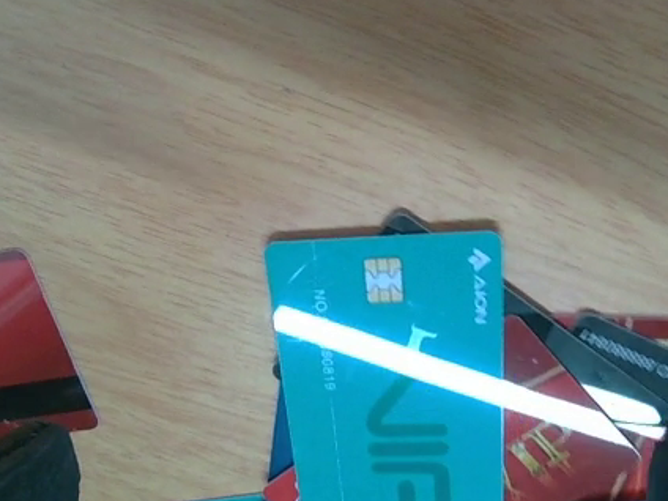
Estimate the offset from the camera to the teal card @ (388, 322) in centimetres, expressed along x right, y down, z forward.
(0.7, 1.9, 14.7)
